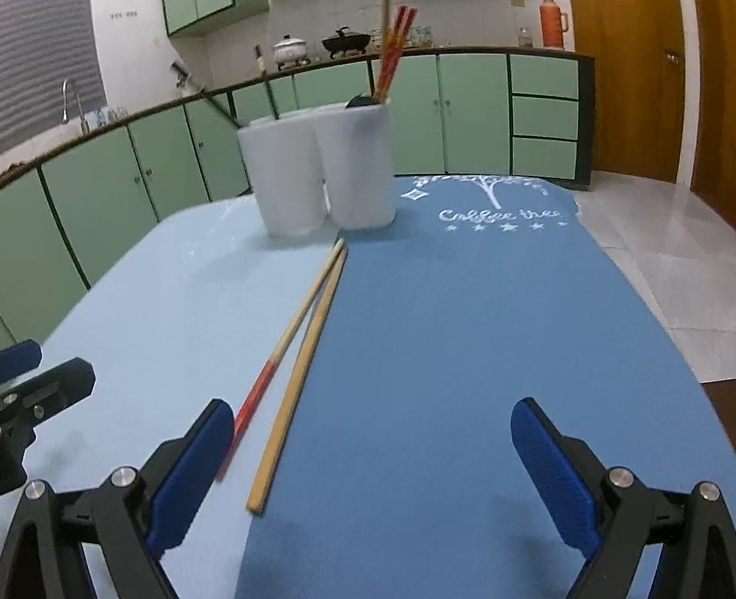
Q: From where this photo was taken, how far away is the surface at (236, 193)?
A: Around 213.7cm.
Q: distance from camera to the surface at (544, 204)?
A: About 35.8cm from the camera.
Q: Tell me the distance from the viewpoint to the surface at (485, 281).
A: About 25.6cm.
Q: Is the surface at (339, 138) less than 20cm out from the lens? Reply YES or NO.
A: NO.
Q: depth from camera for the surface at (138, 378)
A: 21.7cm, roughly.
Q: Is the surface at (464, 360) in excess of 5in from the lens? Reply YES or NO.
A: YES.
